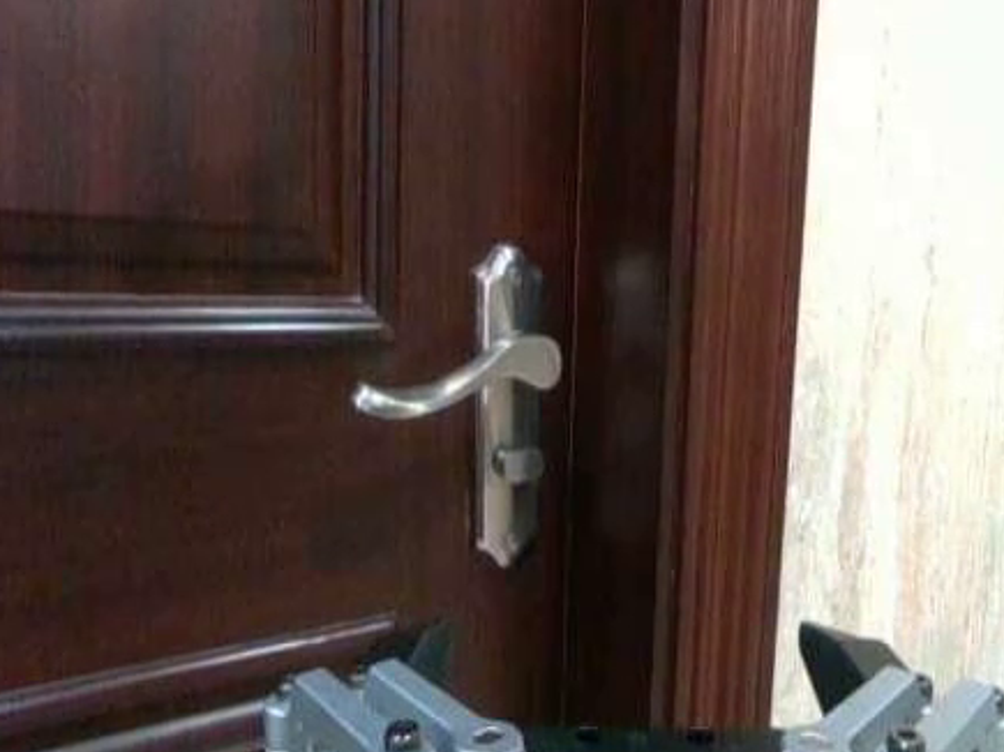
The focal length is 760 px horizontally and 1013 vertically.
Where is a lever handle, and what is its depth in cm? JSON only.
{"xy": [529, 361], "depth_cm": 41.2}
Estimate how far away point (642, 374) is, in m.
0.433
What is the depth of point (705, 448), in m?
0.408
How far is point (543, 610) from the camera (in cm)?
47.4
